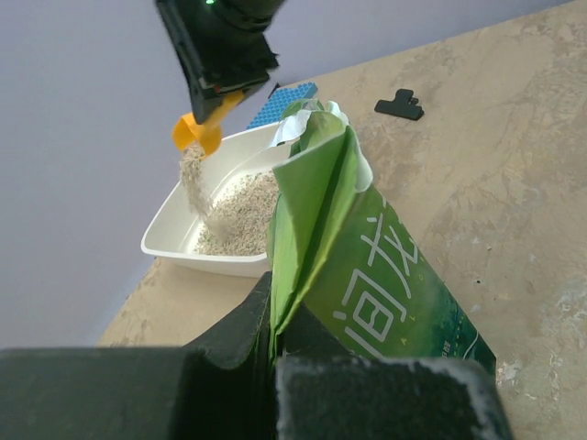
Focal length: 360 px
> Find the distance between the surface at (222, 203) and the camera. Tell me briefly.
It's about 0.697 meters away.
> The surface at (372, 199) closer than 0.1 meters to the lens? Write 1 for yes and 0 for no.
0
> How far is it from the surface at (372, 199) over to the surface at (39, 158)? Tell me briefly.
approx 0.631 meters
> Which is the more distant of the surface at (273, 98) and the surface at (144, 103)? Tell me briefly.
The surface at (273, 98), it's more distant.
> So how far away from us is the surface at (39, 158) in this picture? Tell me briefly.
Approximately 0.598 meters.
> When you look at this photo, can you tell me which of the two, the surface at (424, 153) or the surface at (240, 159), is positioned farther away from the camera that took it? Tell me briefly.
That would be the surface at (240, 159).
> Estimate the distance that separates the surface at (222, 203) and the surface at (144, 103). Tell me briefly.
Somewhere around 0.266 meters.
